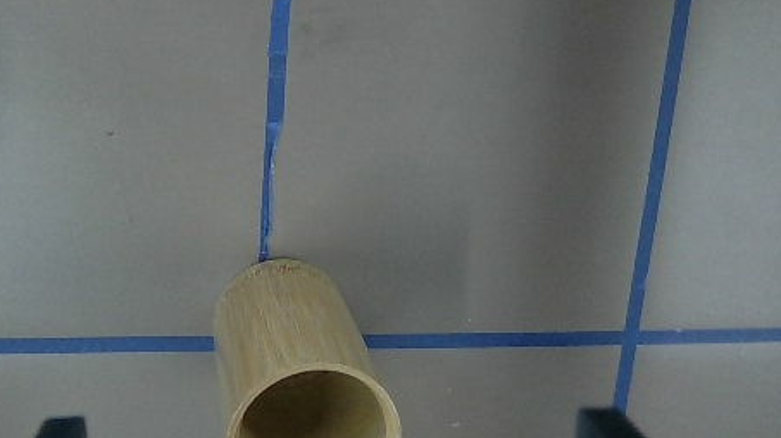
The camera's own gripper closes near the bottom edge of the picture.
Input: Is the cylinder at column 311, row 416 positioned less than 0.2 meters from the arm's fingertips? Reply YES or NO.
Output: NO
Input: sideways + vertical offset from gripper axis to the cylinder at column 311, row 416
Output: right 0.010 meters, down 0.115 meters
